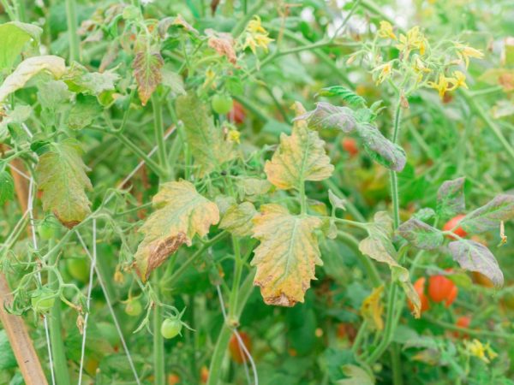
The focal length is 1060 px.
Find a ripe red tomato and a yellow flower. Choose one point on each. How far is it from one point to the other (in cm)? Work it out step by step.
Ripe red tomato: pixel (421, 293), depth ≈ 94.4 cm
Yellow flower: pixel (256, 36), depth ≈ 75.9 cm
Gap in the image plane ≈ 24.9 cm
Depth gap = 94.4 - 75.9 = 18.5 cm
Straight-line distance = √(gap in the image plane² + depth gap²) = √(24.9² + 18.5²) = 31.0 cm
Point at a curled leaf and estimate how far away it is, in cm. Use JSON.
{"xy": [284, 254], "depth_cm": 67.1}
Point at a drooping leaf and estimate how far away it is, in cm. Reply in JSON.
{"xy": [388, 255], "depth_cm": 69.9}
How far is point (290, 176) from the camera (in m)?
0.71
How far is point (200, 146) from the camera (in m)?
0.77
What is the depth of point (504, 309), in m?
1.15
